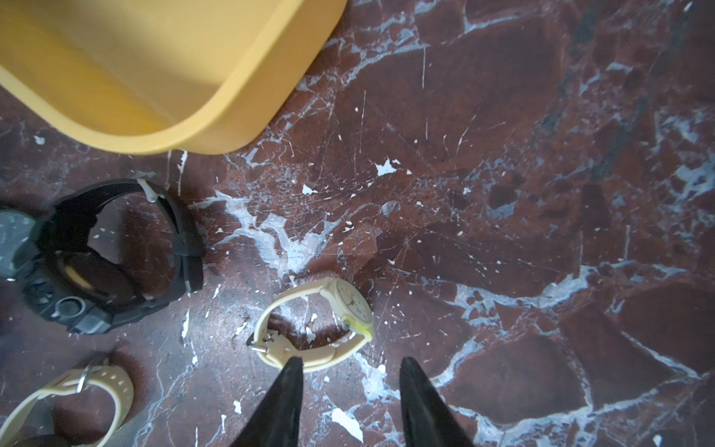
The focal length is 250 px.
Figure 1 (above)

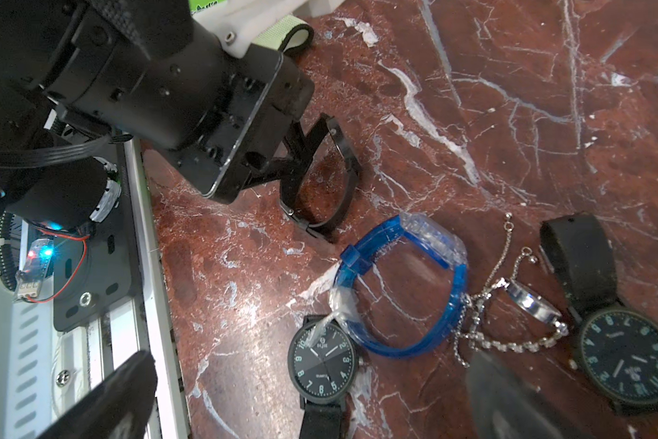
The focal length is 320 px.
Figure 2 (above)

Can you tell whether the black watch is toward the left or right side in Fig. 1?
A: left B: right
A
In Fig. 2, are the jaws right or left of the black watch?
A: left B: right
A
